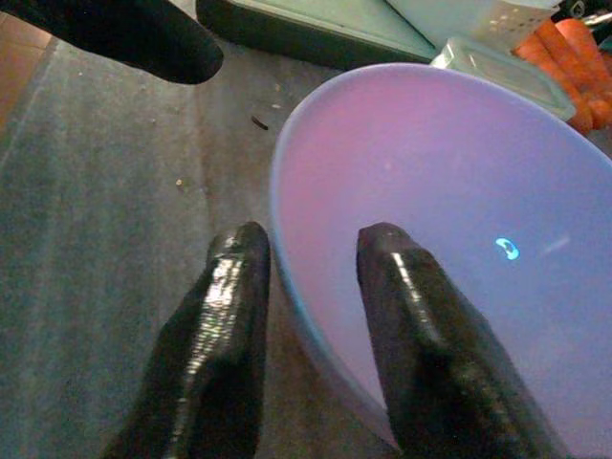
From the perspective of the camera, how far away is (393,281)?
7.1cm

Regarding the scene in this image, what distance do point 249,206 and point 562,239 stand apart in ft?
0.43

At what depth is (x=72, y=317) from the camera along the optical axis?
0.11 meters

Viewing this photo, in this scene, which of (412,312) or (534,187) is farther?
(534,187)

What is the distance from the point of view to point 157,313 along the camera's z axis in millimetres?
117

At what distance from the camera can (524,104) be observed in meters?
0.15

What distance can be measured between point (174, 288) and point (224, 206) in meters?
0.04

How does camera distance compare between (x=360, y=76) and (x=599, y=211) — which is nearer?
(x=360, y=76)

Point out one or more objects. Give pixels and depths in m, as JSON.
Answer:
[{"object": "bowl", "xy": [460, 191], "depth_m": 0.166}]

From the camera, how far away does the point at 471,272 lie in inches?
6.55

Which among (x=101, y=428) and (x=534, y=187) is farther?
(x=534, y=187)

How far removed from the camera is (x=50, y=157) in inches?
5.50

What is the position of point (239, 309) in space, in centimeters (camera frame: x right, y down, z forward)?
(-1.1, 1.5, 6.6)

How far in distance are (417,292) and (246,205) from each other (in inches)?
3.93

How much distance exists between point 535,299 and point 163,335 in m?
0.15

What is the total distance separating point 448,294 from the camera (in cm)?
6.6

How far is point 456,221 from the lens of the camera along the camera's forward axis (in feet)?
0.55

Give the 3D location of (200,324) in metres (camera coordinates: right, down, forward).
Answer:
(-0.017, 0.016, 0.062)
